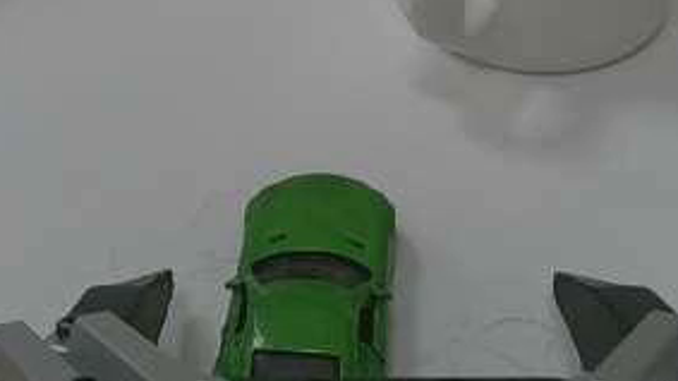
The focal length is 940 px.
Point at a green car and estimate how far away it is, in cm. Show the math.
Pixel: (317, 255)
Edge pixels: (238, 274), (388, 286)
Span in pixels = √((388 - 238)² + (286 - 274)²) = 150 px
True span ≈ 3.4 cm
Depth = focal length × true span / span in pixels = 940 × 3.4 / 150 = 21.3 cm
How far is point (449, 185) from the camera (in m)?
0.257
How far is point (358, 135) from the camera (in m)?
0.272
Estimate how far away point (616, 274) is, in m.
0.234
